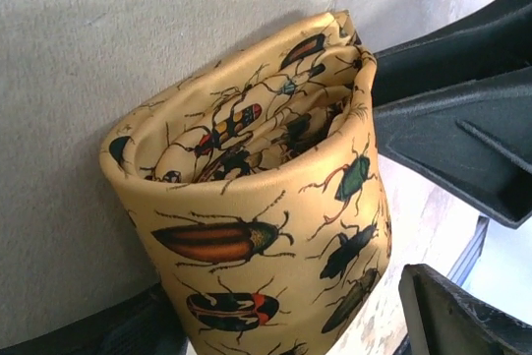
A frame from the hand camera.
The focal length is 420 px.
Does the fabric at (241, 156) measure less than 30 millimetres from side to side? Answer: No.
